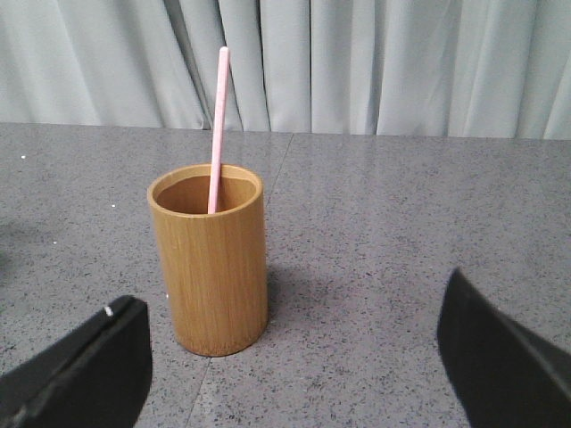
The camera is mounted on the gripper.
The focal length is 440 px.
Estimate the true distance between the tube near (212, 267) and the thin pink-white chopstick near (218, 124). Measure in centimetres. They're about 10.5 cm apart.
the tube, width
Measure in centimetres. I'd estimate 7.4 cm.
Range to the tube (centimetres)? Roughly 30.0 cm.
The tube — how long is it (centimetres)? Roughly 14.9 cm.
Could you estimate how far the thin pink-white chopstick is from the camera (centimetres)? 32.4 cm, roughly.
